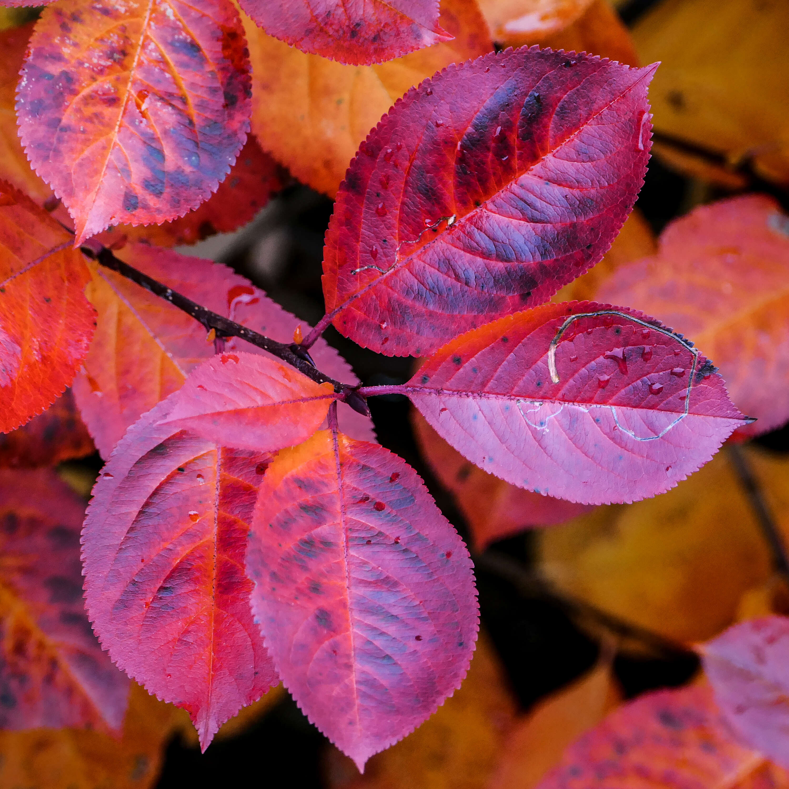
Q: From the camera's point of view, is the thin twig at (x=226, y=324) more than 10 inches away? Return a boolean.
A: False
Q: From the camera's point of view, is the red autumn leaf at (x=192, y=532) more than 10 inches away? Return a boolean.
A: False
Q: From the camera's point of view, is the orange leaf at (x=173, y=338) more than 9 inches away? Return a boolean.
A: False
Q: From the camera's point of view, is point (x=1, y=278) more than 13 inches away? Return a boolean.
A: False
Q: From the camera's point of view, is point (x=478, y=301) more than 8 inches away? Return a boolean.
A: False
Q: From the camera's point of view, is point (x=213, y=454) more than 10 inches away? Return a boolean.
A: False
